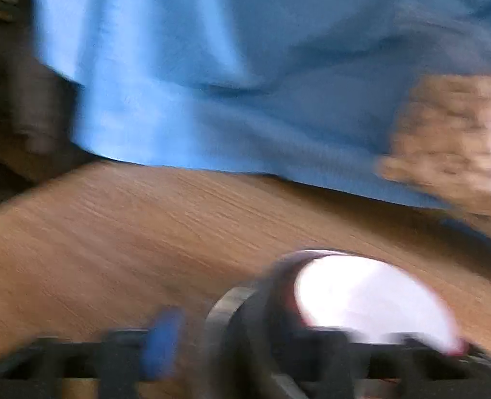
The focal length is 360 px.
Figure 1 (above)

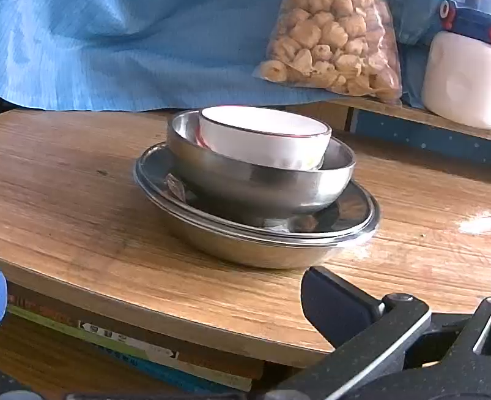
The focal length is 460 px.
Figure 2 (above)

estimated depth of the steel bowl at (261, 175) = 26.3 cm
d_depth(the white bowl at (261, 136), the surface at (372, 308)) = 16.8 cm
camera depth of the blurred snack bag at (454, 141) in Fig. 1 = 31.3 cm
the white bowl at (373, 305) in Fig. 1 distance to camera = 17.0 cm
